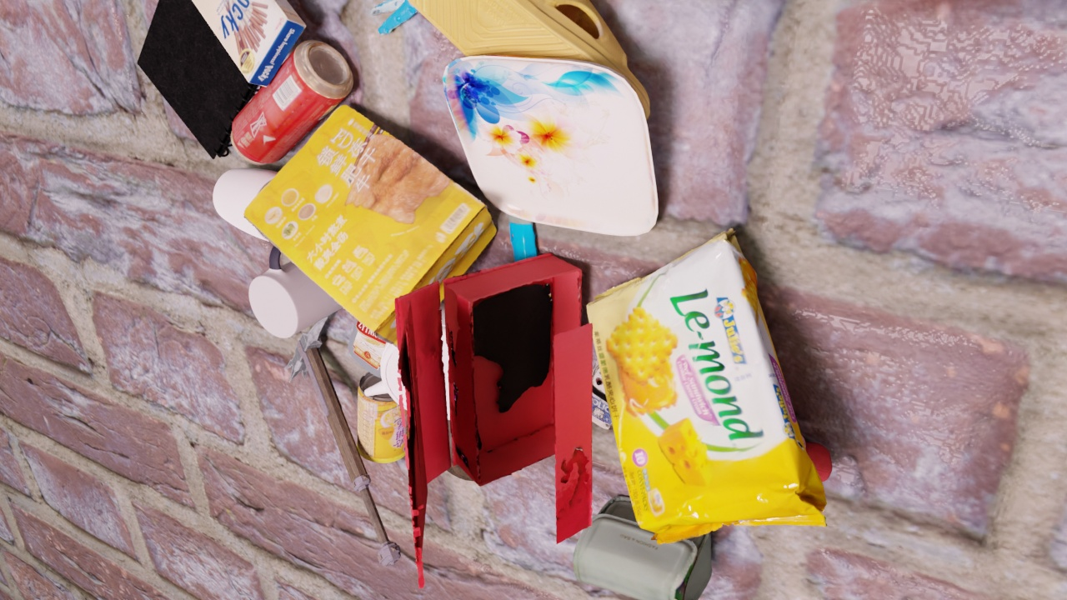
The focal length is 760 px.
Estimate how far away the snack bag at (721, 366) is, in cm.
65.4
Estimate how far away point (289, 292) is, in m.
0.873
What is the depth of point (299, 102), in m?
0.796
